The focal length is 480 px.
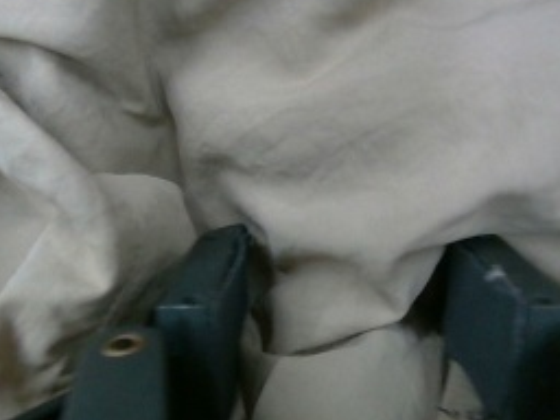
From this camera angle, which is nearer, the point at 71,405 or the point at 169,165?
the point at 71,405

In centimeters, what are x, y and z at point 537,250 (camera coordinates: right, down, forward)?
(4.9, 0.8, 8.7)

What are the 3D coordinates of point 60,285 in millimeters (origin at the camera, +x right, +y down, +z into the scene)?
(-38, 13, 83)

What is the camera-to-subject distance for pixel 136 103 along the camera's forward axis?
9.6 centimetres

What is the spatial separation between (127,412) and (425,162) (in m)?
0.061

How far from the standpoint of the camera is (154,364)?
0.207 ft

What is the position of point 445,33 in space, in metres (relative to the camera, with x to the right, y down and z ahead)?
(0.029, -0.031, 0.084)

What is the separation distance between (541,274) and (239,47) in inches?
2.65

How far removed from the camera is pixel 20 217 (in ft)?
0.342

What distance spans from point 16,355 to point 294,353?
1.95 inches

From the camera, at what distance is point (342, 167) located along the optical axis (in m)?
0.087

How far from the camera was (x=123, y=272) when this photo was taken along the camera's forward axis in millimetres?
85

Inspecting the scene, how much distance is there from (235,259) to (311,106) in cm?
3.1

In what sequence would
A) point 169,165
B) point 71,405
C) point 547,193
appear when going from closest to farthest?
point 71,405 → point 547,193 → point 169,165

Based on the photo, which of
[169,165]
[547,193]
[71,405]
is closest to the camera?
[71,405]

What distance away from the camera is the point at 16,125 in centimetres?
8.9

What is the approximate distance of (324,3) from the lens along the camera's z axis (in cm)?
8.8

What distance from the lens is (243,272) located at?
9.1cm

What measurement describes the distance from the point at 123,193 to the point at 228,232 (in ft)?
0.069

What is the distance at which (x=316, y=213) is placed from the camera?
8.9cm

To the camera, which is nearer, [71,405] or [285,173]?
[71,405]
